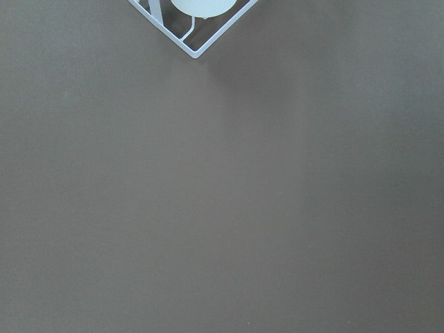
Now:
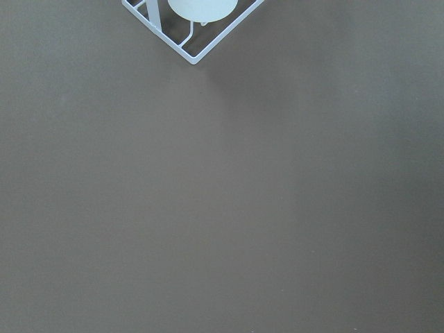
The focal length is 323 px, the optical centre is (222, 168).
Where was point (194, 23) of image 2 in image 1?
[195, 18]
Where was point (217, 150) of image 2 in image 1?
[217, 145]
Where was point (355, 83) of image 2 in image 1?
[357, 77]
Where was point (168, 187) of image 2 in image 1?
[169, 181]
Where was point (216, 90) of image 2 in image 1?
[217, 84]
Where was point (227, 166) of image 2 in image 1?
[227, 161]
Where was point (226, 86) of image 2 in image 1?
[227, 80]
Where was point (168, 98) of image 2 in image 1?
[170, 93]
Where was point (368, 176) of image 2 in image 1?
[368, 171]
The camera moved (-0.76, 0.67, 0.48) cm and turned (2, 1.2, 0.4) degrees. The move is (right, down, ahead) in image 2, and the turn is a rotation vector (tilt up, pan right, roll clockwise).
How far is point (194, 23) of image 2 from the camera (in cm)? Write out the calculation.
Match in image 1: (195, 18)
Lens distortion: small
With the camera's turn undone = (195, 18) rotated by (-2, -1.2, -0.4) degrees = (188, 31)
Disparity in y = 31 - 23 = 8 px, too small to triangulate
Depth by eye: about 41.6 cm
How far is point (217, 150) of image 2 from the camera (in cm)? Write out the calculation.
Match in image 1: (217, 145)
Lens distortion: small
With the camera's turn undone = (217, 145) rotated by (-2, -1.2, -0.4) degrees = (210, 156)
Disparity in x = 210 - 217 = -7 px, too small to triangulate
Depth by eye: about 37.9 cm
